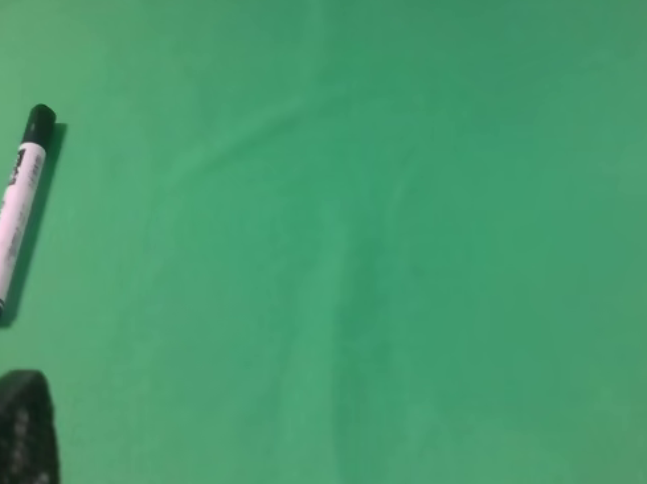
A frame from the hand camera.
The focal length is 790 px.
Input: What's the straight-line gap from fingertip to the pen at (12, 213)?
Output: approx 365 millimeters
